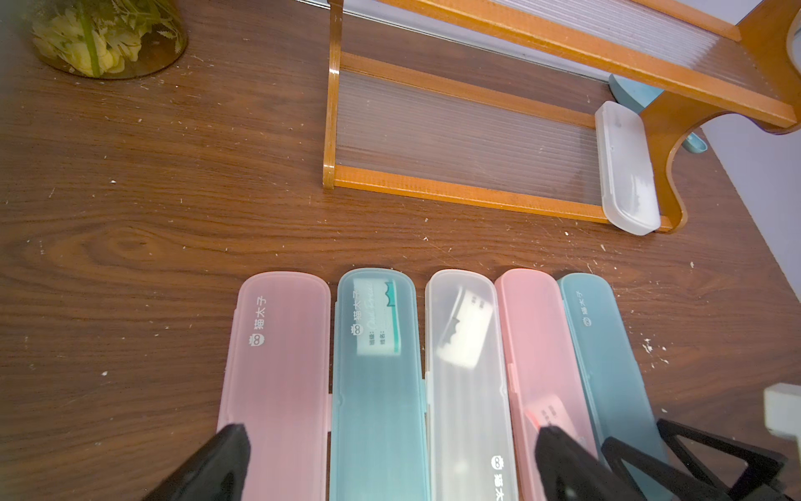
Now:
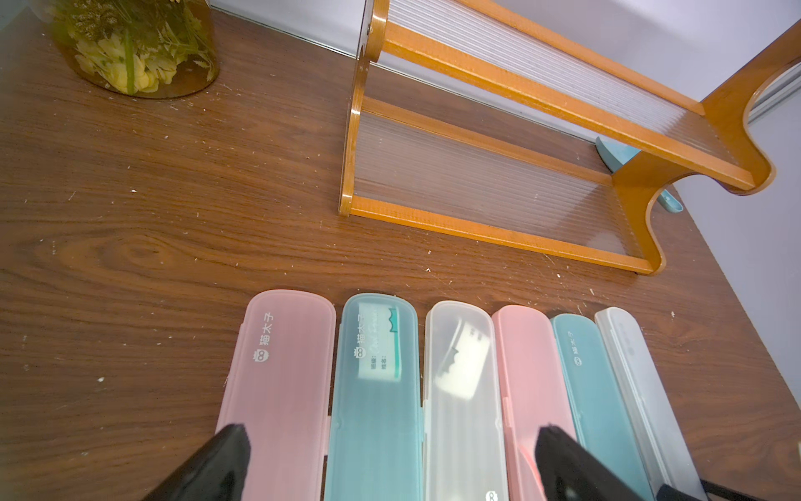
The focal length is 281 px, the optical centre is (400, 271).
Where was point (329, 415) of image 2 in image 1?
[330, 393]
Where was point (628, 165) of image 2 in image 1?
[648, 109]
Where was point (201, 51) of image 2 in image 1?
[165, 20]
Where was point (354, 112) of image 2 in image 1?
[333, 71]
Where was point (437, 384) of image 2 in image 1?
[439, 355]
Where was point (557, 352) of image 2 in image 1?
[564, 313]
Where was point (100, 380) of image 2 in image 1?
[104, 374]
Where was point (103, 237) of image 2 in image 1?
[88, 233]
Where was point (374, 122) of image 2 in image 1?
[359, 82]
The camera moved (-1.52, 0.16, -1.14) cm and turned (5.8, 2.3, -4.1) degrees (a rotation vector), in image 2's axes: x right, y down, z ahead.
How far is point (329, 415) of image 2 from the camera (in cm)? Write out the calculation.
In image 1: (330, 393)
Lens distortion: small, but non-square pixels can throw off triangulation
Depth ≈ 22.8 cm
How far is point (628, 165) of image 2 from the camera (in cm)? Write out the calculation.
In image 1: (648, 109)
Lens distortion: small, but non-square pixels can throw off triangulation
Depth ≈ 49.7 cm
